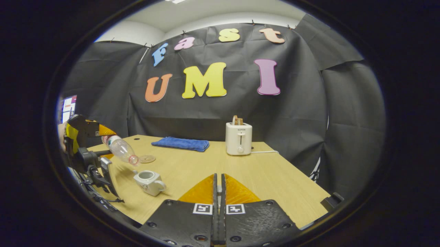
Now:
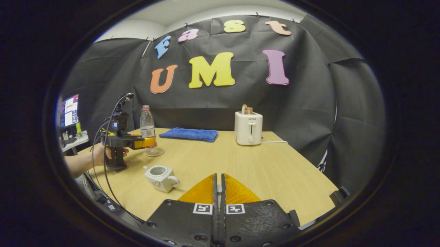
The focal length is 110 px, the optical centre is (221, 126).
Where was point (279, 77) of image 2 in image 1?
[270, 87]
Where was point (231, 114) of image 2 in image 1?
[223, 125]
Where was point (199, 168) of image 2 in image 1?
[188, 176]
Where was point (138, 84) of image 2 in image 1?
[133, 91]
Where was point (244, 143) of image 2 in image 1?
[234, 153]
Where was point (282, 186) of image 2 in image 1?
[269, 194]
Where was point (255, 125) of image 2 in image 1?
[244, 135]
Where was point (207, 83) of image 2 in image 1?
[200, 94]
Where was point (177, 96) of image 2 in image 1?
[170, 106]
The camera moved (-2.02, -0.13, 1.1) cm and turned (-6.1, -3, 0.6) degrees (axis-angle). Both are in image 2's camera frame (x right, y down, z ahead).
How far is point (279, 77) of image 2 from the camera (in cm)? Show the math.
Match in image 1: (270, 87)
Lens distortion: too large to triangulate
Estimated depth ≈ 55.7 cm
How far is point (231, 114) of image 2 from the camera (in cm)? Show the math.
Match in image 1: (223, 125)
Lens distortion: small
Without the rotation = (223, 125) rotated by (6.1, 3, -0.6) degrees = (229, 113)
Parallax in x = 229 - 231 = -2 px, too small to triangulate
Estimated depth ≈ 73.4 cm
